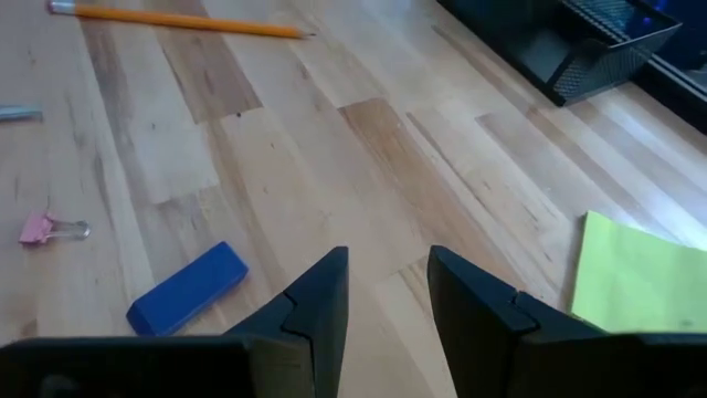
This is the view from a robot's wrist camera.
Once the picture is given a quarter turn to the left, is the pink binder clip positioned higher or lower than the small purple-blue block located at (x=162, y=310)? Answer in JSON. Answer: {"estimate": "lower"}
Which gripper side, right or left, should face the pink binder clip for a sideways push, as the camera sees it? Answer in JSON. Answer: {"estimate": "left"}
